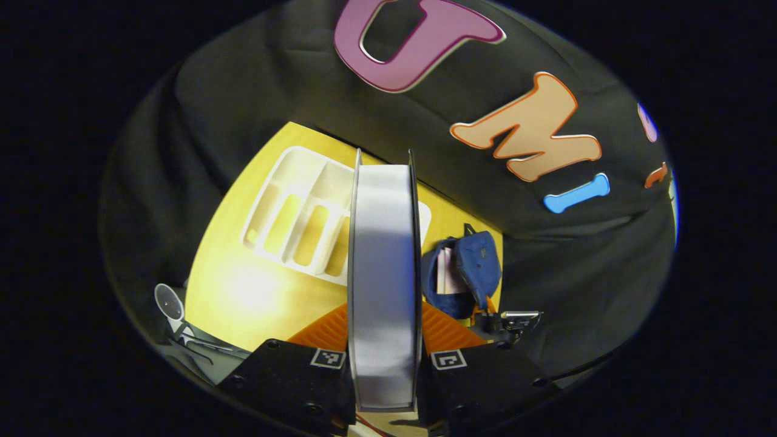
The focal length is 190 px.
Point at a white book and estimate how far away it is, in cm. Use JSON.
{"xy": [383, 273], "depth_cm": 10.4}
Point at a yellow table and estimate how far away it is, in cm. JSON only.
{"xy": [243, 291], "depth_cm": 35.3}
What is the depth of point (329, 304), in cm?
45.3
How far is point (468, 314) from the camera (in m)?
0.579
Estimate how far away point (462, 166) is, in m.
0.501
